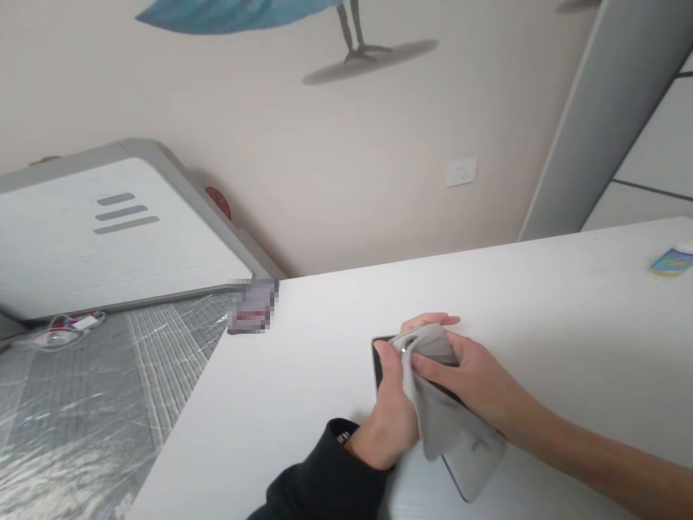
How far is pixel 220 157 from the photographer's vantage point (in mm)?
828

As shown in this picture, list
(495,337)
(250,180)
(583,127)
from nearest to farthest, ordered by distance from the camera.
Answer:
(495,337) < (583,127) < (250,180)

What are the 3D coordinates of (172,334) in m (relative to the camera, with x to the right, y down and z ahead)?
(-0.552, 0.316, 0.737)

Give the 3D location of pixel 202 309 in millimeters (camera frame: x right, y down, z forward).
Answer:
(-501, 231, 808)

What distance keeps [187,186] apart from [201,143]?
382mm

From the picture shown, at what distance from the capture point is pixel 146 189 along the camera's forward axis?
1.913ft

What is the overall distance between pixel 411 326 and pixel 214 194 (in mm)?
771

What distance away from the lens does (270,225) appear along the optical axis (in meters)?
0.895

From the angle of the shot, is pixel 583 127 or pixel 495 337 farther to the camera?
pixel 583 127

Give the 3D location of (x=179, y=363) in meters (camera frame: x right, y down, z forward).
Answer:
(-0.451, 0.371, 0.624)

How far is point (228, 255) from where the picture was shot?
0.759m

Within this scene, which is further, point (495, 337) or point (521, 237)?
point (521, 237)

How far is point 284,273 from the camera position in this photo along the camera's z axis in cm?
95.0

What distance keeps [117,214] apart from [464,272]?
2.877 ft

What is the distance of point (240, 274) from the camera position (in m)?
0.808

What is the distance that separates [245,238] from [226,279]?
0.218 metres

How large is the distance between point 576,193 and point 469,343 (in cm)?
78.0

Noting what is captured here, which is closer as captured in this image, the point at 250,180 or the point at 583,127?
the point at 583,127

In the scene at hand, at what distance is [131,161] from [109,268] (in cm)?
53.4

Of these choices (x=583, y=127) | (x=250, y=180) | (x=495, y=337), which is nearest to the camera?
(x=495, y=337)

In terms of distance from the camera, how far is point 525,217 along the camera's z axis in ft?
2.701

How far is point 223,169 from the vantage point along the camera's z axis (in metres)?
0.830

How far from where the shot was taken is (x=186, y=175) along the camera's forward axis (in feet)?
1.919
